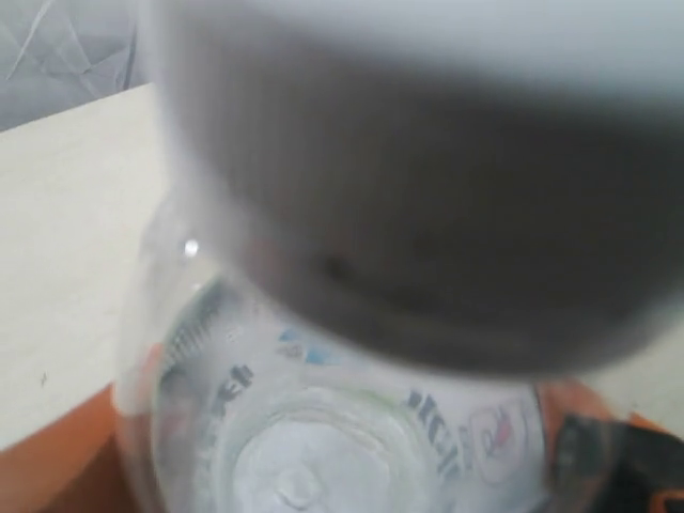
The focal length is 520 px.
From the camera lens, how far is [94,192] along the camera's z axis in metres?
0.416

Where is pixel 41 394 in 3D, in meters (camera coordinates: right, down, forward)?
(-0.180, 0.098, 0.320)

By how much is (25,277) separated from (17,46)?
0.229 m

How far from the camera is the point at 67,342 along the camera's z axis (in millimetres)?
341

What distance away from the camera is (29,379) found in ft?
1.071

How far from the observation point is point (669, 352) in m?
0.324

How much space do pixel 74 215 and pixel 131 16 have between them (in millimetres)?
212

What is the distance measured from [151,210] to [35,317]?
0.107 metres

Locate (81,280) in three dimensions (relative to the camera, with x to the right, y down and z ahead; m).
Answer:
(-0.179, 0.033, 0.368)

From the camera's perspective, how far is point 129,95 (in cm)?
48.8

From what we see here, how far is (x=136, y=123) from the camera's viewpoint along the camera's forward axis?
0.464 meters

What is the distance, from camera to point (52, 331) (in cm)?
34.5

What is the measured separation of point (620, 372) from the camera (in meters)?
0.320

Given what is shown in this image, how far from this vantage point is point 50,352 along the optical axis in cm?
33.7

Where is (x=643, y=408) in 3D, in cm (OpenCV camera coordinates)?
(17.4, 10.1, 30.4)

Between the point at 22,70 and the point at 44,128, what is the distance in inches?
2.81
